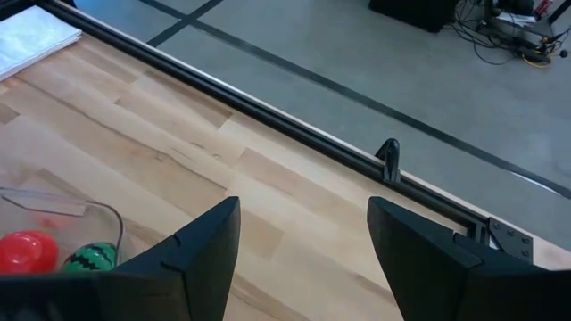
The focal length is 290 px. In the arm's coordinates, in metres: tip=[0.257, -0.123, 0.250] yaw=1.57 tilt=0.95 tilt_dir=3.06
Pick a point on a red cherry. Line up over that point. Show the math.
Red cherry: at (28, 246)
Where the gripper would land: (268, 302)
Error right in the image ~ -0.244 m
Error up in the image ~ 0.040 m
Image right, in the arm's axes = (cos(yaw), sin(yaw)) = (cos(1.57), sin(1.57)) = (0.001, 1.000)
Image up, in the arm's axes = (-sin(yaw), cos(yaw)) = (-1.000, 0.001)
Move = error right * image right + error up * image up = -0.244 * (0.001, 1.000) + 0.040 * (-1.000, 0.001) = (-0.040, -0.244) m
New position = tip + move = (0.257, -0.123) + (-0.040, -0.244) = (0.217, -0.367) m
Distance to move = sqrt((-0.040)**2 + (-0.244)**2) = 0.247 m
Already lined up (within 0.02 m)? 0.247 >= 0.02, so no
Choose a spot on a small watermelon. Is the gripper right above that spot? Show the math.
Small watermelon: at (92, 258)
Where the gripper would land: (268, 302)
Error right in the image ~ -0.172 m
Error up in the image ~ 0.026 m
Image right, in the arm's axes = (cos(yaw), sin(yaw)) = (cos(1.57), sin(1.57)) = (0.001, 1.000)
Image up, in the arm's axes = (-sin(yaw), cos(yaw)) = (-1.000, 0.001)
Move = error right * image right + error up * image up = -0.172 * (0.001, 1.000) + 0.026 * (-1.000, 0.001) = (-0.026, -0.172) m
New position = tip + move = (0.257, -0.123) + (-0.026, -0.172) = (0.231, -0.295) m
Distance to move = sqrt((-0.026)**2 + (-0.172)**2) = 0.174 m
Lined up (within 0.02 m)? 0.174 >= 0.02, so no
